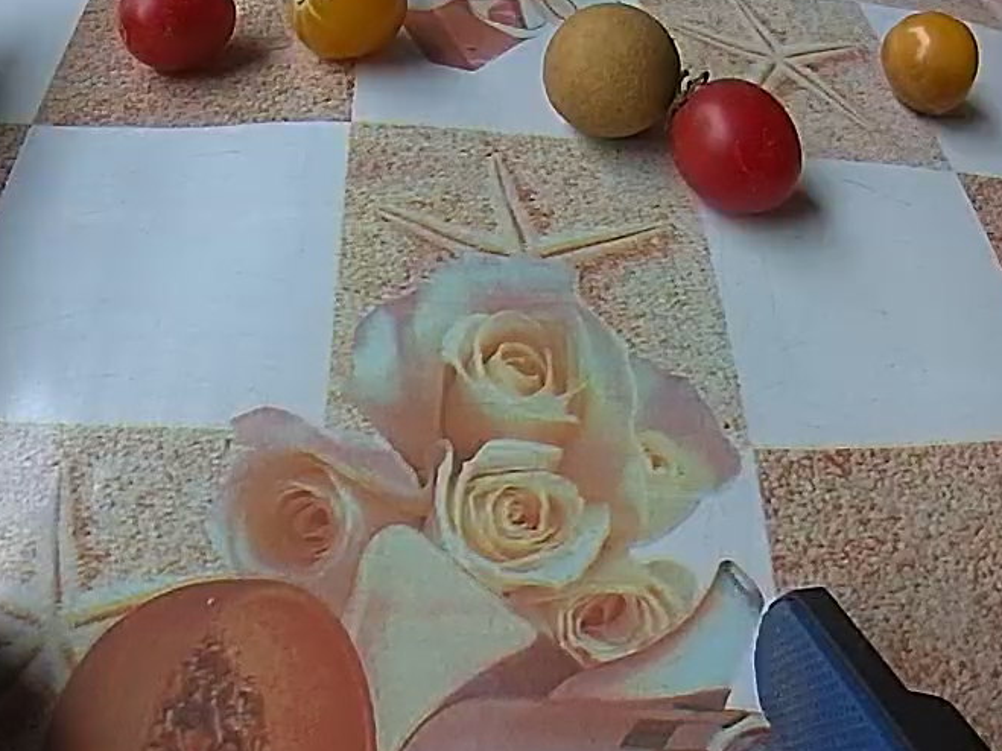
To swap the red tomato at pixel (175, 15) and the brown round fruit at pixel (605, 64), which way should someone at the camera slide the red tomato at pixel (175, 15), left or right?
right

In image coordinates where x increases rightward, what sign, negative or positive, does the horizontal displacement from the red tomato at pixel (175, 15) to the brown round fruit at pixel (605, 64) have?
positive

